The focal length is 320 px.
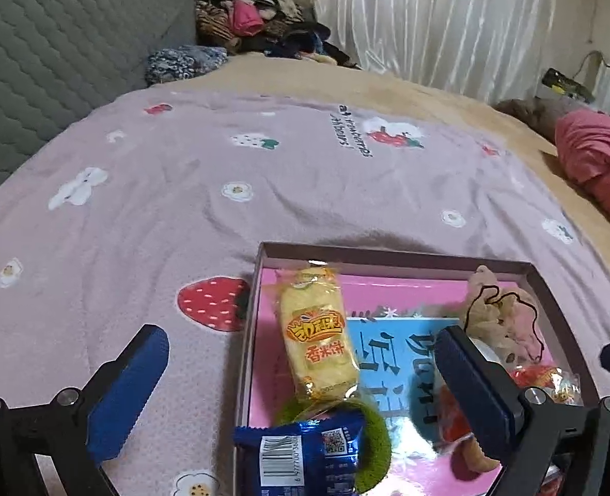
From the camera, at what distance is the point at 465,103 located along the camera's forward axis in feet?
3.74

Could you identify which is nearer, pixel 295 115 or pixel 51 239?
pixel 51 239

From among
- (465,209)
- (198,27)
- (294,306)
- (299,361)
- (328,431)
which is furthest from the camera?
(198,27)

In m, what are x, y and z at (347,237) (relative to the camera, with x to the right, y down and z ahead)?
(0.043, -0.011, 0.325)

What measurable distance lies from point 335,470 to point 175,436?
0.11 metres

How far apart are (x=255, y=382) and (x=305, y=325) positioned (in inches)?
2.31

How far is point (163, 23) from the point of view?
0.86 meters

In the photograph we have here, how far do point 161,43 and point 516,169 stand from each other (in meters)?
1.17

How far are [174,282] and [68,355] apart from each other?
0.376ft

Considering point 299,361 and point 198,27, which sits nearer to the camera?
point 299,361

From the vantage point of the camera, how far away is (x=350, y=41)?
6.191ft

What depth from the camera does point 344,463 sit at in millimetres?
135

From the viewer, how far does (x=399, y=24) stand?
5.993 feet

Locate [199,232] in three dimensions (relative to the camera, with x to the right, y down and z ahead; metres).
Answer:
(-0.106, -0.015, 0.309)

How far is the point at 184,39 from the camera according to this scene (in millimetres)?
1057

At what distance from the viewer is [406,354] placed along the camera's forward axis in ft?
0.78

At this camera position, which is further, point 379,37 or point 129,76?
point 379,37

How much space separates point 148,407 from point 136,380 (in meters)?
0.12

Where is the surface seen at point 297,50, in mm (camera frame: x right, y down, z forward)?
(-38, -1041, 1457)

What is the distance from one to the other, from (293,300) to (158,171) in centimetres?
28.3

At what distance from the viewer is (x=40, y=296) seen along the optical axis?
21.0cm

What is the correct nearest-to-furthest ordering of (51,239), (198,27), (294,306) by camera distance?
1. (294,306)
2. (51,239)
3. (198,27)

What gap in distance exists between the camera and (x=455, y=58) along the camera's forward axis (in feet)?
6.61
